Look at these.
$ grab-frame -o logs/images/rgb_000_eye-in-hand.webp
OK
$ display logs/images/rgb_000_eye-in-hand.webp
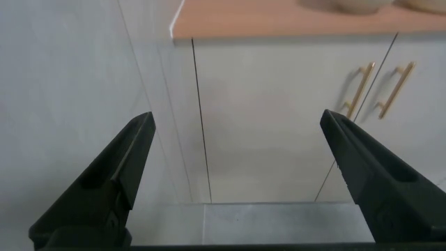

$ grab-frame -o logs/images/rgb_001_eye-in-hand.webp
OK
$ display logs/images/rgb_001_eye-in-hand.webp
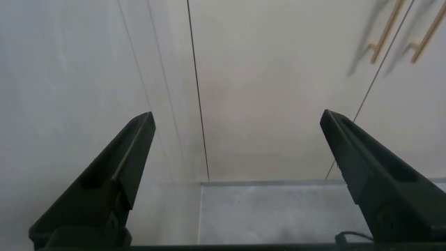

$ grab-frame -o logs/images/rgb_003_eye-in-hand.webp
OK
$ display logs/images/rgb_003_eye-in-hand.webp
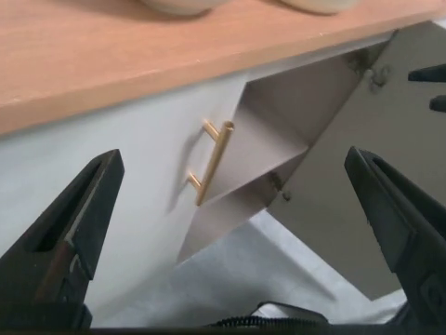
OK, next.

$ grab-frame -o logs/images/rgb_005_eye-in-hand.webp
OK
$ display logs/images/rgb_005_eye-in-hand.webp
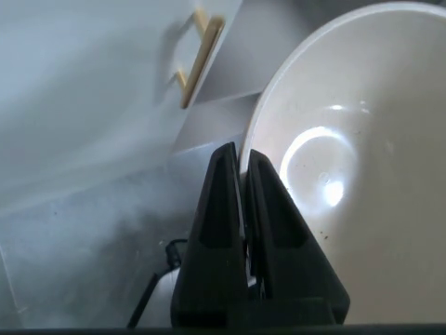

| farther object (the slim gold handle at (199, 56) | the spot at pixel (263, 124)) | the slim gold handle at (199, 56) |
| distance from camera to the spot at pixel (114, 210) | 79.4 centimeters |
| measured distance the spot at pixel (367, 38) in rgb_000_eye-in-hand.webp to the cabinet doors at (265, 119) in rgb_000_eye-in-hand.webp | 24.5 centimeters |
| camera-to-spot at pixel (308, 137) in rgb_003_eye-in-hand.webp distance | 77.5 centimeters |
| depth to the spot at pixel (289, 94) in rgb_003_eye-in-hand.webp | 77.1 centimeters |
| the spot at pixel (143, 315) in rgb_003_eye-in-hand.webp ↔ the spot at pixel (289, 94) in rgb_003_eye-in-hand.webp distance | 67.3 centimeters |
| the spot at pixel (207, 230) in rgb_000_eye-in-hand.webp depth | 85.5 centimeters |
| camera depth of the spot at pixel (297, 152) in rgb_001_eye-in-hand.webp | 62.5 centimeters |
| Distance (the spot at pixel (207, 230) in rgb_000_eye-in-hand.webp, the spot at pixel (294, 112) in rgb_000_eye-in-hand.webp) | 58.8 centimeters |
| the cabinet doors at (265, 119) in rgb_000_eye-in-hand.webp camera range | 52.4 centimeters |
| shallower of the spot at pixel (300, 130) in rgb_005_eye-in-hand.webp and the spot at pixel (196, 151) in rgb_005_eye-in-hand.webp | the spot at pixel (300, 130) in rgb_005_eye-in-hand.webp |
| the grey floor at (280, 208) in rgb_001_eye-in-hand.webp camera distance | 77.7 centimeters |
